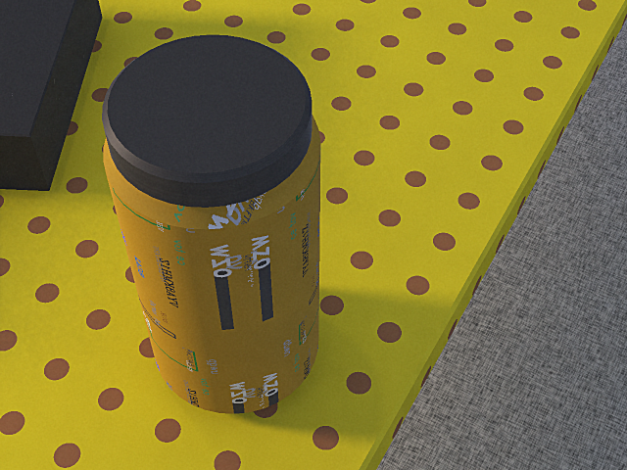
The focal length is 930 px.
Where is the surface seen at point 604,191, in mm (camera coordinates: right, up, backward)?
(447, 67, -1421)

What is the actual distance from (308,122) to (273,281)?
59 millimetres

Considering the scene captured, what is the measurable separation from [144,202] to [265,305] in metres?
0.06

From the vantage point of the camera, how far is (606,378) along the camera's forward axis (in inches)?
48.12

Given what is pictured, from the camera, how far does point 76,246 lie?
43.5cm

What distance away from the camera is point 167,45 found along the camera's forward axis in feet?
0.99

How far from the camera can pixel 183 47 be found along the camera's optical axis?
0.30 metres

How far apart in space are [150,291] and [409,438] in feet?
2.94

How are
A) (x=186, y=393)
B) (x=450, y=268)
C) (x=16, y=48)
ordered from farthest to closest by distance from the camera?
(x=16, y=48)
(x=450, y=268)
(x=186, y=393)

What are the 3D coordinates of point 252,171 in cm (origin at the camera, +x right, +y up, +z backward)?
(-1.8, 1.8, -26.9)

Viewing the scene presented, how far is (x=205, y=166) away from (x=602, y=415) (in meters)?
1.04

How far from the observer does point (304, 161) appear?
0.29m

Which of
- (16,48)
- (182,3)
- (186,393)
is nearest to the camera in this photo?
(186,393)

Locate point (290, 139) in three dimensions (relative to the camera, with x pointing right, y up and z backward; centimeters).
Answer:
(-0.7, 2.8, -27.6)

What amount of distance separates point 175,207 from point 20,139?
0.582 ft

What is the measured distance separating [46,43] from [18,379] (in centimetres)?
17.2

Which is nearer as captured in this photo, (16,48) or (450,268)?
(450,268)

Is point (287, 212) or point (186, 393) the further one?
point (186, 393)

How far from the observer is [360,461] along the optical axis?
36.9 cm

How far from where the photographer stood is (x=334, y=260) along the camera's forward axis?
430 millimetres

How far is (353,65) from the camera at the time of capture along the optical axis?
51.2 cm

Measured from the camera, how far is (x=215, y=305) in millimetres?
312
